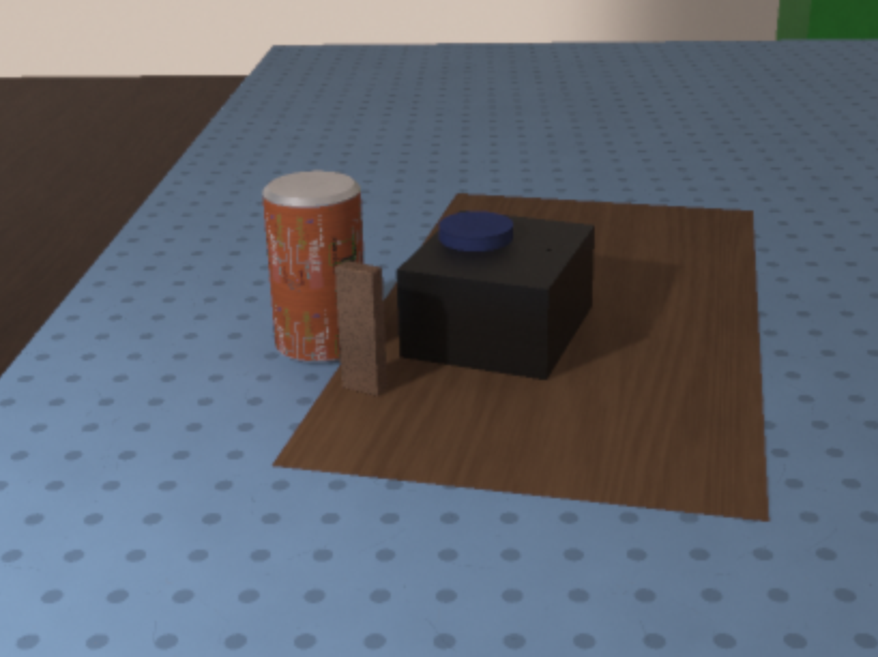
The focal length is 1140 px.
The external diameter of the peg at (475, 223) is 5 cm.
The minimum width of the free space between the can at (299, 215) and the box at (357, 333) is 3 cm.
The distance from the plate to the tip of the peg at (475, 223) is 1 cm.
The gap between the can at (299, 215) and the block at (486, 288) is 3 cm.
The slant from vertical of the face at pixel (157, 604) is 90°.
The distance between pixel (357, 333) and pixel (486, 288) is 9 cm.
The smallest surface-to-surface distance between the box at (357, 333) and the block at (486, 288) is 4 cm.
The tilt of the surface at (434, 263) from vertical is 89°.
